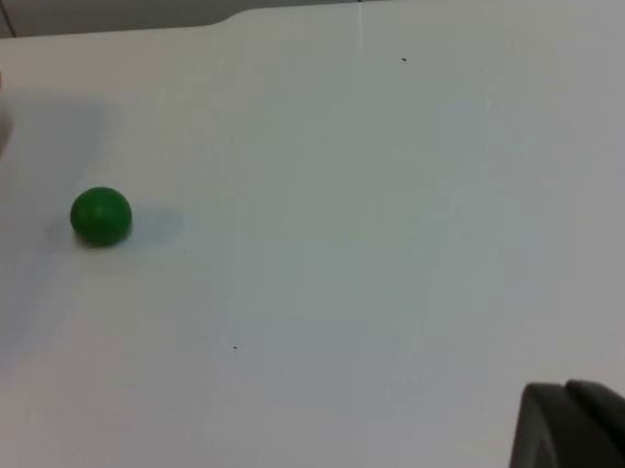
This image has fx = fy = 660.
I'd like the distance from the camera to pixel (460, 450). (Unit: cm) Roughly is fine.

roughly 40 cm

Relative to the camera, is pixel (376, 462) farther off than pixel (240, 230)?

no

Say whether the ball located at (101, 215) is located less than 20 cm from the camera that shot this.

no

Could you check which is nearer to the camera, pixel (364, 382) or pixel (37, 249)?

pixel (364, 382)

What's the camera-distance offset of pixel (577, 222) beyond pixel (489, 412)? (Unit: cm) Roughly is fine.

roughly 11 cm

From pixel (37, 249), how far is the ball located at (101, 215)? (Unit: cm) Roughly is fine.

roughly 6 cm

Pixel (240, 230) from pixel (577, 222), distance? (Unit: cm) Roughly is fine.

roughly 26 cm

